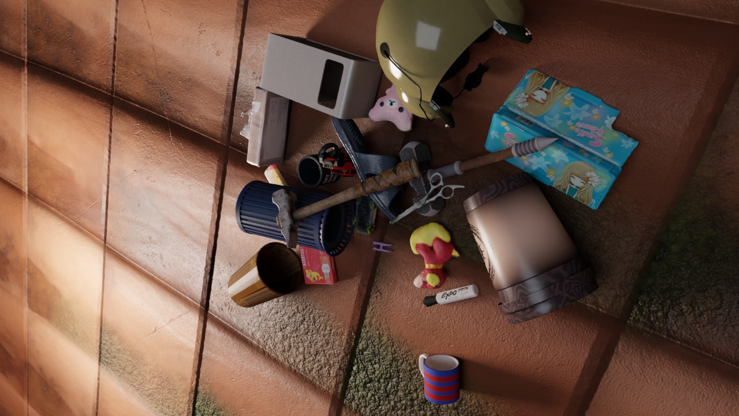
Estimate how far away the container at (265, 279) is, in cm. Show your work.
Endpoints: (237, 305), (294, 251)
Actual size ≈ 19.5 cm
Apparent size = √((294 − 237)² + (305 − 251)²) = 79 px
Focal length ≈ 530 px
Depth = focal length × actual size / apparent size = 530 × 19.5 / 79 = 130.8 cm
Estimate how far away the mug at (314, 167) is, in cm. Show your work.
Endpoints: (325, 144), (325, 184)
Actual size ≈ 9.0 cm
Apparent size = 184 − 144 = 40 px
Depth = focal length × actual size / apparent size = 530 × 9.0 / 40 = 119.2 cm
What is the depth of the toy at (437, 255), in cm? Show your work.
Endpoints: (434, 222), (434, 288)
Actual size ≈ 13.7 cm
Apparent size = 288 − 222 = 66 px
Depth = focal length × actual size / apparent size = 530 × 13.7 / 66 = 110.0 cm
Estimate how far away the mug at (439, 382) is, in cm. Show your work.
Endpoints: (439, 354), (439, 404)
Actual size ≈ 10.7 cm
Apparent size = 404 − 354 = 50 px
Depth = focal length × actual size / apparent size = 530 × 10.7 / 50 = 113.4 cm
